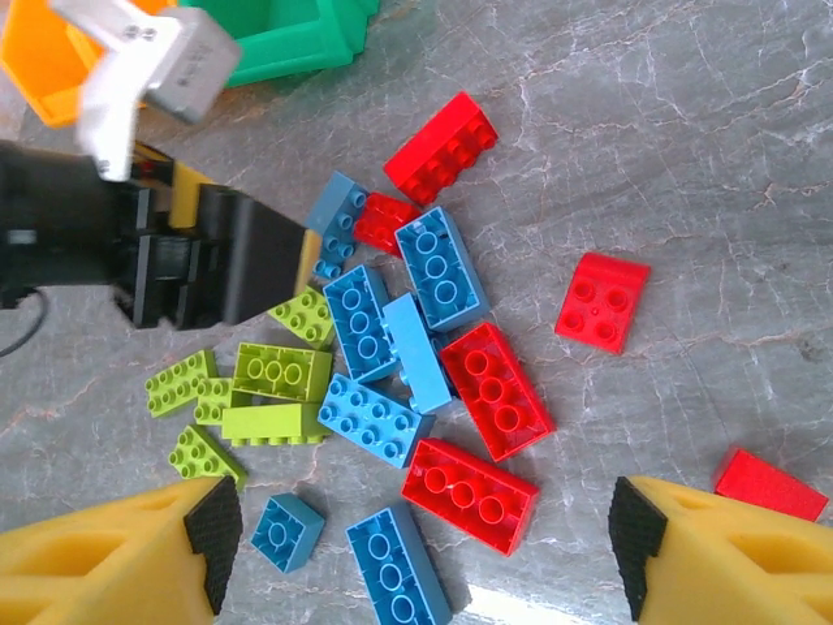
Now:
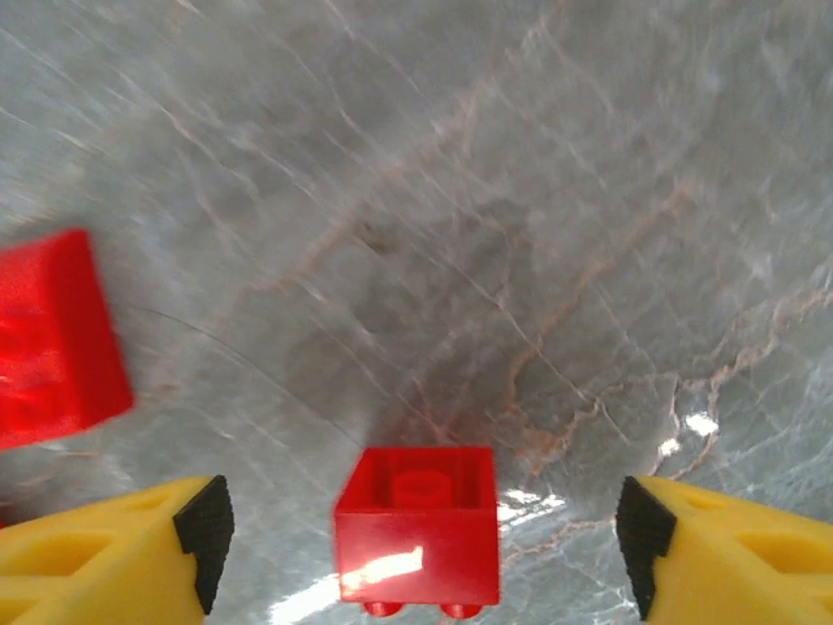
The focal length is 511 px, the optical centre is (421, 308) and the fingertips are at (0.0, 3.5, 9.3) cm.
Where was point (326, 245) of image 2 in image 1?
[776, 340]
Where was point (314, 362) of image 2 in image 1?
[731, 388]
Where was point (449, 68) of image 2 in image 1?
out of view
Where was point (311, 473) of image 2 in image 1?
[693, 438]
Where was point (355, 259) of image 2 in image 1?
[789, 354]
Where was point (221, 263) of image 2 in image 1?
[711, 318]
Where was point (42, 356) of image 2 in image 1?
[620, 313]
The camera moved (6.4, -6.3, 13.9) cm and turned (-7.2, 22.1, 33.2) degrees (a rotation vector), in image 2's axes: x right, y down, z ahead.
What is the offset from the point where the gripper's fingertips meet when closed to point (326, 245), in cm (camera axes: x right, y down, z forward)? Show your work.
Match in image 1: (776, 340)
Lens distortion: small
With the camera's turn undone = (776, 340) rotated by (7.2, -22.1, -33.2) degrees = (499, 157)
Parallax in x = 499 - 326 = 173 px
Pixels from centre = 499 - 421 = 78 px
Depth = (focal length * move right - pixels from centre * move ahead) / parallax = (511 * 6.4 - 78 * 13.9) / 173 = (3270.4 - 1084.2) / 173 = 2186.2 / 173 = 12.6 cm
Right of the camera = (x - centre x) * depth / focal length = (326 - 421) * 12.6 / 511 = -2.3 cm
Down from the camera = (y - centre y) * depth / focal length = (245 - 308) * 12.6 / 511 = -1.6 cm
From the fingertips = (right, down, depth) - fingertips = (-2.3, -1.6, 12.6) - (0.0, 3.5, 9.3) = (-2.3, -5.1, 3.3) cm
Between the fingers? no
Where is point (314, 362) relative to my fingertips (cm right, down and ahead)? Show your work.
Match in image 1: (731, 388)
Lens distortion: small
With the camera's turn undone = (731, 388) rotated by (7.2, -22.1, -33.2) degrees = (490, 212)
Parallax in x = 490 - 314 = 176 px
Pixels from centre = 490 - 421 = 69 px
Depth = (focal length * move right - pixels from centre * move ahead) / parallax = (511 * 6.4 - 69 * 13.9) / 176 = (3270.4 - 959.1) / 176 = 2311.3 / 176 = 13.1 cm
Right of the camera = (x - centre x) * depth / focal length = (314 - 421) * 13.1 / 511 = -2.7 cm
Down from the camera = (y - centre y) * depth / focal length = (362 - 308) * 13.1 / 511 = 1.4 cm
From the fingertips = (right, down, depth) - fingertips = (-2.7, 1.4, 13.1) - (0.0, 3.5, 9.3) = (-2.7, -2.1, 3.8) cm
Between the fingers? no
